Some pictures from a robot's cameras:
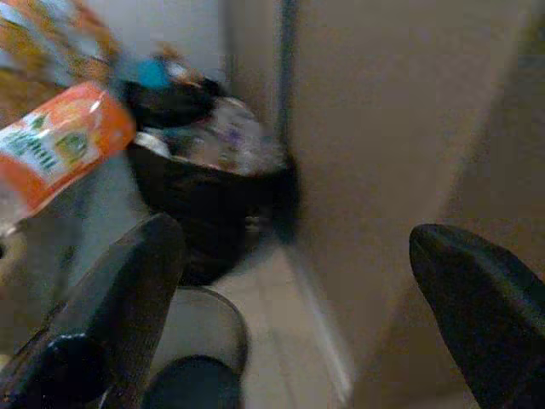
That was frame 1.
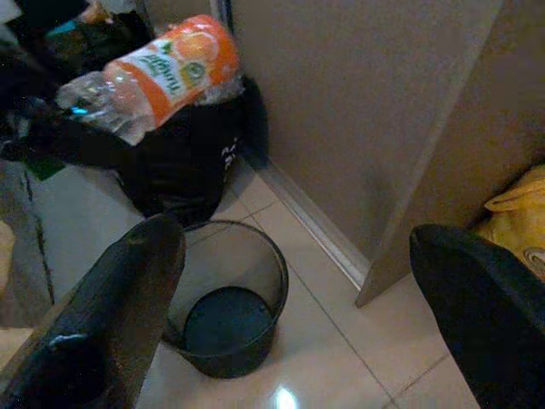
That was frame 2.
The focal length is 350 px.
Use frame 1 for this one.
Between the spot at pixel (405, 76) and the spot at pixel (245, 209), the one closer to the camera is the spot at pixel (405, 76).
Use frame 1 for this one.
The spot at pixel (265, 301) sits 91.3 centimeters from the camera.
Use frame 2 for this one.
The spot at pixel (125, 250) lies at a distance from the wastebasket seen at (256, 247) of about 55.2 centimeters.
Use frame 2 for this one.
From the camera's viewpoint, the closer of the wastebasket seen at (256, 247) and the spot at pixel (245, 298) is the wastebasket seen at (256, 247).
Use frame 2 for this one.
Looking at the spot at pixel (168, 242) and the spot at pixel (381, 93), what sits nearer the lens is the spot at pixel (168, 242).
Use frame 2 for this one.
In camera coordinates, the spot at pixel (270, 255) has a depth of 60.6 centimeters.
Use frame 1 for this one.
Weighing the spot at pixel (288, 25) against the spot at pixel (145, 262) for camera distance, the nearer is the spot at pixel (145, 262).
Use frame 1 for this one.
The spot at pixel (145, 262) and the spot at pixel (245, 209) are 82.7 centimeters apart.
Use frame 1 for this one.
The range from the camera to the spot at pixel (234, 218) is 89.7 centimeters.
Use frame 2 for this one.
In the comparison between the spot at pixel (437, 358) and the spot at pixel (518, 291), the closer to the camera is the spot at pixel (518, 291).
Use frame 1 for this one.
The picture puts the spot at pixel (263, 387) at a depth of 76.5 centimeters.
